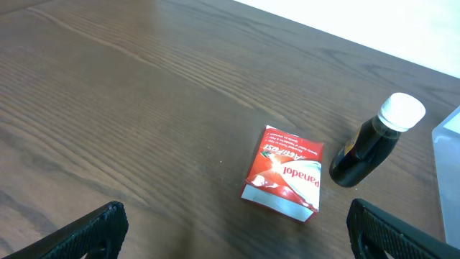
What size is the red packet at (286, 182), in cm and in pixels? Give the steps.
Real size ≈ 8.3 cm
Endpoints: (276, 210), (303, 138)
Apparent size = √((303 - 276)² + (210 - 138)²) = 77 px
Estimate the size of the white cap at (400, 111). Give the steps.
Real size ≈ 3.5 cm
Endpoints: (386, 126), (415, 98)
Apparent size = √((415 - 386)² + (126 - 98)²) = 40 px
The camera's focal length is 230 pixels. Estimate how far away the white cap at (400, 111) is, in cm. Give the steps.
Depth = focal length · real size / apparent size = 230 · 3.5 / 40 = 20.1 cm
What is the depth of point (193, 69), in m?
0.372
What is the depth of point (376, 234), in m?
0.076
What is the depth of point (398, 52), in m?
0.513
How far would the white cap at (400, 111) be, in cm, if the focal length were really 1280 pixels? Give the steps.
Depth = focal length · real size / apparent size = 1280 · 3.5 / 40 = 112.0 cm
